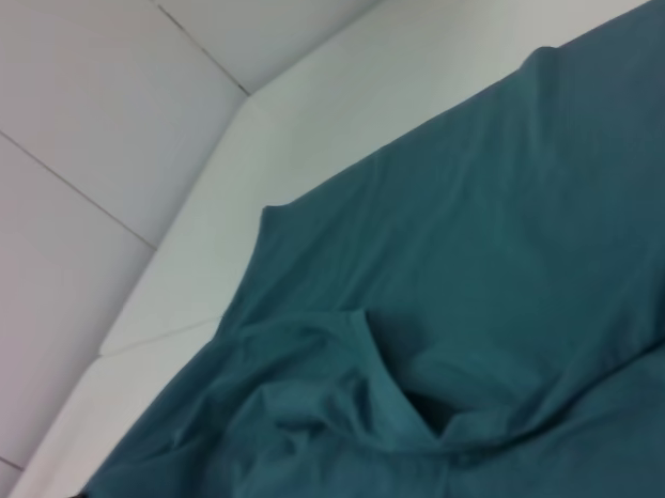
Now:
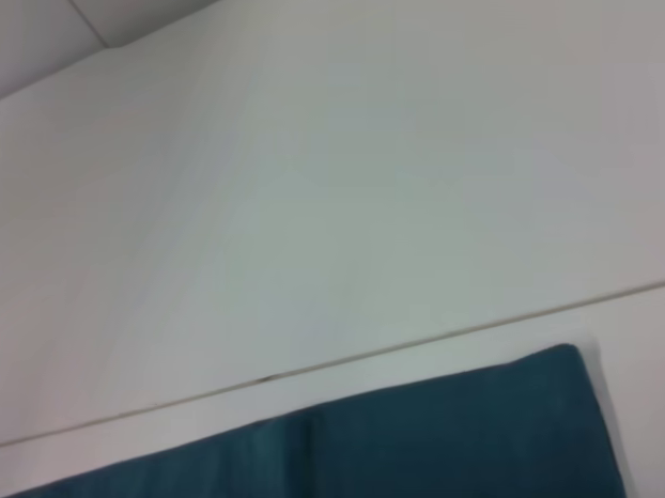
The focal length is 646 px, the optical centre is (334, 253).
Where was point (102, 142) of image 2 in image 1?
[387, 65]
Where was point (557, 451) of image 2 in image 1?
out of view
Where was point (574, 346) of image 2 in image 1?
out of view
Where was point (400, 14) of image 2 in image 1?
out of view
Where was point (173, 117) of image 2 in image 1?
[447, 31]
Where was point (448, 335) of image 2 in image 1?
out of view
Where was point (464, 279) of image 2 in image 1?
out of view
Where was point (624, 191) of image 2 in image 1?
out of view
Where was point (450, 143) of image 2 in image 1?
out of view
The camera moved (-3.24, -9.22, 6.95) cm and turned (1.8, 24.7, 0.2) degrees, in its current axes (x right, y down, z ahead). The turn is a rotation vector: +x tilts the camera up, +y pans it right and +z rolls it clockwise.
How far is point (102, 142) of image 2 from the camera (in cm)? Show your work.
Same point in image 1: (387, 65)
Lens distortion: small
Corrected for the turn = (387, 65) rotated by (-1.8, -24.7, -0.2) degrees = (99, 77)
Parallax in y = 77 − 142 = -65 px
Pixels from centre = 77 − 253 = -176 px
Depth = (focal length × move down − pixels from centre × move ahead) / parallax = (646 × (-9.22) − (-176) × 6.95) / (-65) = (-5956.12 − (-1223.2)) / (-65) = -4732.92 / (-65) = 72.8 cm
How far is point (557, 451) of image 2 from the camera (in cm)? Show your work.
Same point in image 1: out of view, so can't triangulate
Depth ≈ 29.7 cm
